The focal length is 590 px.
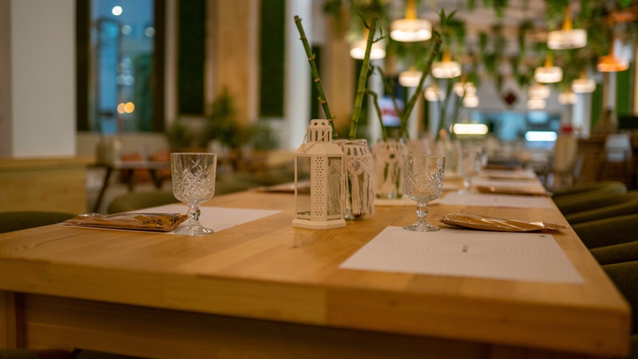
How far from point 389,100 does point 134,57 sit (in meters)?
12.2

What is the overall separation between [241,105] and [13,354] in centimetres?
875

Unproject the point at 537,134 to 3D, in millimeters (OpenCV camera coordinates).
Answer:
(9460, -1947, 25453)

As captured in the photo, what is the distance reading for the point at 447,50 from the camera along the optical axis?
10195 mm

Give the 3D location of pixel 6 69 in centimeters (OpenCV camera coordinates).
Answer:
(-197, -69, 370)

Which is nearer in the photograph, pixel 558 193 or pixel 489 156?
pixel 558 193

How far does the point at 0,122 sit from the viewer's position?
3.76m

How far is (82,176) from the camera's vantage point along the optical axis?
4.20m

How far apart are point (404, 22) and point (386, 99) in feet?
45.6

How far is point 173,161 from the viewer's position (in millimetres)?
1246

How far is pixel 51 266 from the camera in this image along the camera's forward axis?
0.94 metres

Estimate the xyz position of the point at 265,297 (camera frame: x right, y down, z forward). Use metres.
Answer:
(-0.08, 0.17, 0.82)

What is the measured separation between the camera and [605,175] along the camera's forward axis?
8.62 m

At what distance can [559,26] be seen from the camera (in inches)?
452

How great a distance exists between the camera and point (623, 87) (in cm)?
1541

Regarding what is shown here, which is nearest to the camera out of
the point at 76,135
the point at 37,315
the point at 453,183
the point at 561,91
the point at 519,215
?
the point at 37,315

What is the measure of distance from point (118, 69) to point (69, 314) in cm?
881

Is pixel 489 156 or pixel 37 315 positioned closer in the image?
pixel 37 315

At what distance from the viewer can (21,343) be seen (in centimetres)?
108

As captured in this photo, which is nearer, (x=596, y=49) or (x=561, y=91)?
(x=596, y=49)

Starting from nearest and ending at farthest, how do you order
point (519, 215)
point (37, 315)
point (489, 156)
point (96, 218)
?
point (37, 315) < point (96, 218) < point (519, 215) < point (489, 156)

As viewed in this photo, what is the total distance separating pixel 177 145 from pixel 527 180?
688cm

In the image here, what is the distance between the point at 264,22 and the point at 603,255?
8.83 meters
